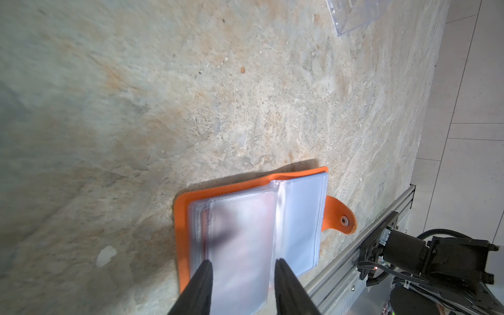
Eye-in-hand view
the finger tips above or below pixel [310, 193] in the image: Below
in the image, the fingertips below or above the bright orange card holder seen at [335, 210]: Below
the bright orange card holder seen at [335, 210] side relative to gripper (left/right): Right
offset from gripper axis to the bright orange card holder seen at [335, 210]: Right: 3.9 inches, down: 1.3 inches
